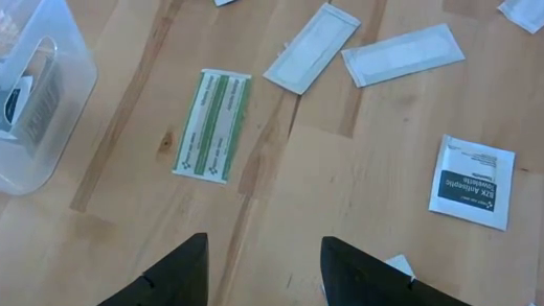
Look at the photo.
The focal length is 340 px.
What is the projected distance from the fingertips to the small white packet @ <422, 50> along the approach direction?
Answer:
18.9 centimetres
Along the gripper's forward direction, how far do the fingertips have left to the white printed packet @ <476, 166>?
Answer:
12.7 centimetres
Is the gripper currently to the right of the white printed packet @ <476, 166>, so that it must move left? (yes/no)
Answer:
no
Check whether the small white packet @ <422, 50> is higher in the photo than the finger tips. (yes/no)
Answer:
yes
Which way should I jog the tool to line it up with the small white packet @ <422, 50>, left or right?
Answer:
right
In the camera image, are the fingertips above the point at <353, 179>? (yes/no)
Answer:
no
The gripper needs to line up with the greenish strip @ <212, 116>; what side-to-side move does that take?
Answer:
left by 3.0 centimetres
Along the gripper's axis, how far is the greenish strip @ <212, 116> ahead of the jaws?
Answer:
16.0 centimetres
